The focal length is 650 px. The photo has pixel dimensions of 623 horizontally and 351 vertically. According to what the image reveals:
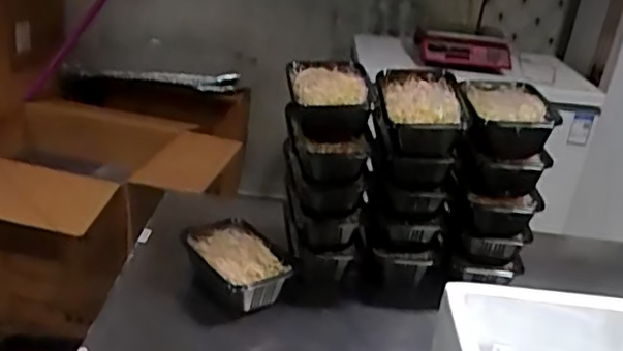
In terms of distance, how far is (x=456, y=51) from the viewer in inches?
95.64

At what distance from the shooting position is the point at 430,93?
999 millimetres

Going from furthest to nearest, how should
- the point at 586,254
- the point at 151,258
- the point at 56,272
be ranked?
the point at 56,272, the point at 586,254, the point at 151,258

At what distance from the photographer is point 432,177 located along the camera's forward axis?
39.21 inches

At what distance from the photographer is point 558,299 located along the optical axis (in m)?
0.78

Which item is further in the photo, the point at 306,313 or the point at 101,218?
the point at 101,218

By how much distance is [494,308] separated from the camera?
0.78m

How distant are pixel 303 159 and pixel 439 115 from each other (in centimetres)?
20.9

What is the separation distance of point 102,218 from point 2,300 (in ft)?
1.55

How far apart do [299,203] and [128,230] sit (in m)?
0.79

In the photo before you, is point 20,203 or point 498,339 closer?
point 498,339

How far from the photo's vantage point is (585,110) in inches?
90.35

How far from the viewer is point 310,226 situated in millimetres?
1011

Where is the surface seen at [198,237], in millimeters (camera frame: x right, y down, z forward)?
(-178, 99, 1031)

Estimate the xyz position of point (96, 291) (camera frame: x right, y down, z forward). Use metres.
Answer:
(-0.584, 0.316, 1.771)

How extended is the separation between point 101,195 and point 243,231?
650 mm

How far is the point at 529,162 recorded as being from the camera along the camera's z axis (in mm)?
968

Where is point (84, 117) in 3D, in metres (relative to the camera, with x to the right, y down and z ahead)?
(-0.801, -0.206, 2.299)

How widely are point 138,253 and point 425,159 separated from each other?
1.706 ft

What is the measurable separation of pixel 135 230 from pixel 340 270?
2.490ft

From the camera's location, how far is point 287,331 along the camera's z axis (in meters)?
0.93

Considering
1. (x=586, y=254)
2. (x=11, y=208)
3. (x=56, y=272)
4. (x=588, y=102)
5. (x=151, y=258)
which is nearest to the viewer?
(x=151, y=258)
